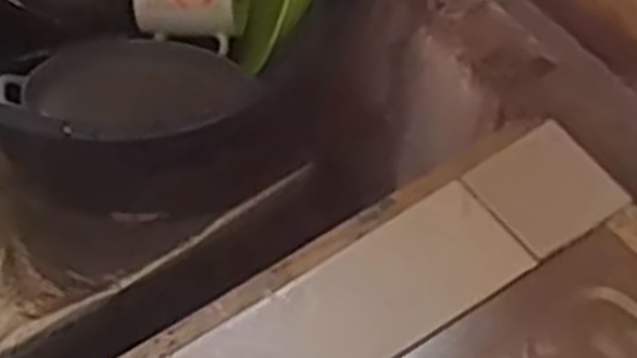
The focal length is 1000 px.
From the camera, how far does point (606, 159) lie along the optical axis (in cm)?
85.5

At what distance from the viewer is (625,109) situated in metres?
0.84

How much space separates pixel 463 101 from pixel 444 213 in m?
0.16

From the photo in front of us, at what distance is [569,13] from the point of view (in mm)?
864

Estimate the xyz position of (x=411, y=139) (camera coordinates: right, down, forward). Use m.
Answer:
(0.091, -0.038, 1.018)

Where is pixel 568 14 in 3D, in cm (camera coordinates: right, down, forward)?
(20.3, -13.3, 86.6)

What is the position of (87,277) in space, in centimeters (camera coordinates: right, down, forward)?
(-22.2, 9.5, 94.1)

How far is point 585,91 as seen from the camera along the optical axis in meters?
0.86

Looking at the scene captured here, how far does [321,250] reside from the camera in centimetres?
75.9

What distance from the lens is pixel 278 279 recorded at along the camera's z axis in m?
0.75

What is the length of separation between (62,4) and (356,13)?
0.927 feet

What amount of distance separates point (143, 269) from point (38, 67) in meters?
0.21

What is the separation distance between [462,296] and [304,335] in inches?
4.70

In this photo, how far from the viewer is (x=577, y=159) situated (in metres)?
0.80

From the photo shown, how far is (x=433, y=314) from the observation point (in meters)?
0.73

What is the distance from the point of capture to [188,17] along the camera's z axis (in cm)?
95.9

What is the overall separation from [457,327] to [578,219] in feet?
0.43
